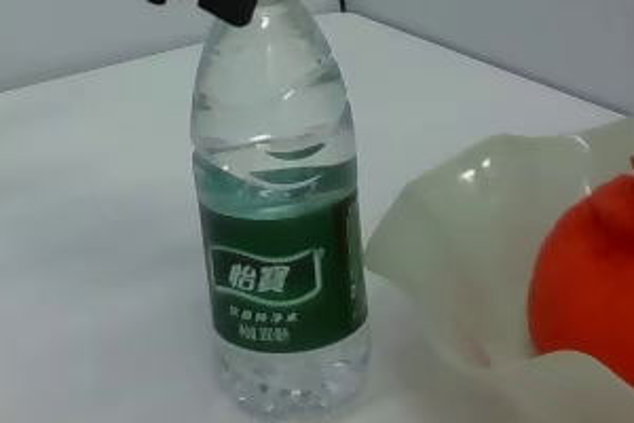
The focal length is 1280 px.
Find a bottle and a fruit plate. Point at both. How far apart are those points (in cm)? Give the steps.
Bottle: pixel (273, 130), depth ≈ 45.1 cm
Fruit plate: pixel (465, 227), depth ≈ 52.7 cm
Gap in the image plane ≈ 9.4 cm
Depth gap = 52.7 - 45.1 = 7.6 cm
Straight-line distance = √(gap in the image plane² + depth gap²) = √(9.4² + 7.6²) = 12.1 cm
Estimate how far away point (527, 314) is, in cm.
49.4
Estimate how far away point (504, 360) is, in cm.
48.7
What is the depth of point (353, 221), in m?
0.479
